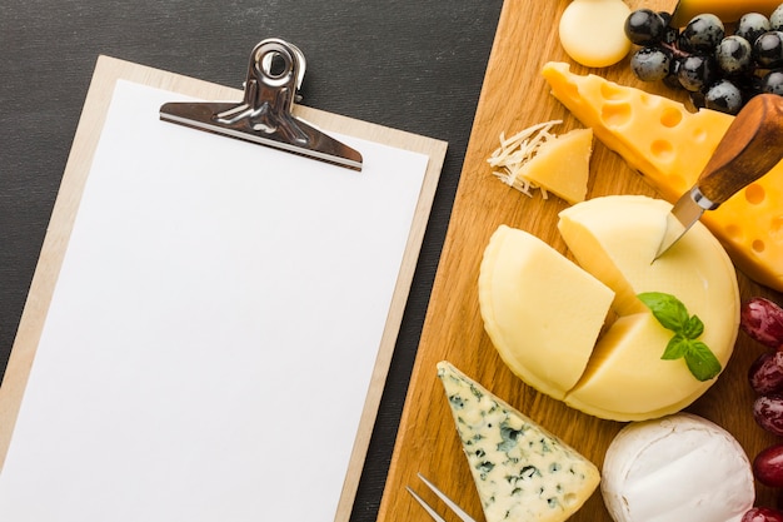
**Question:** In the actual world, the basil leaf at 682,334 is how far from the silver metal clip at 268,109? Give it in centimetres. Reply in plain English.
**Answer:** As the crow flies, the basil leaf at 682,334 to the silver metal clip at 268,109 is 24.6 centimetres.

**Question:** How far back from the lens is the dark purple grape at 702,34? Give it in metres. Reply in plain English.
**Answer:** In this image, the depth of the dark purple grape at 702,34 is roughly 0.526 metres.

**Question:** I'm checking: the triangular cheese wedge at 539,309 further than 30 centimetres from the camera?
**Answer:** yes

